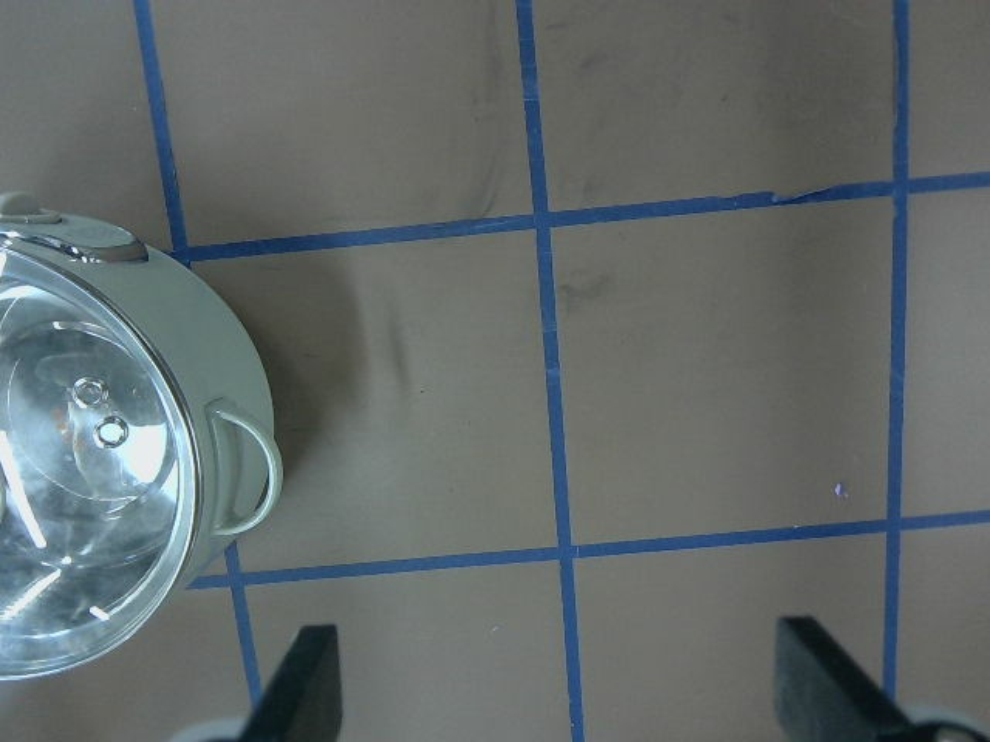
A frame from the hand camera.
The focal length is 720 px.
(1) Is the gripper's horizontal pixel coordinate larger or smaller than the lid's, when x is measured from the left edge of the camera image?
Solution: Larger.
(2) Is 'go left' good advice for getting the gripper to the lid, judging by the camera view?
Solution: Yes.
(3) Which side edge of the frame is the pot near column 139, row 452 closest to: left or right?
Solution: Left.
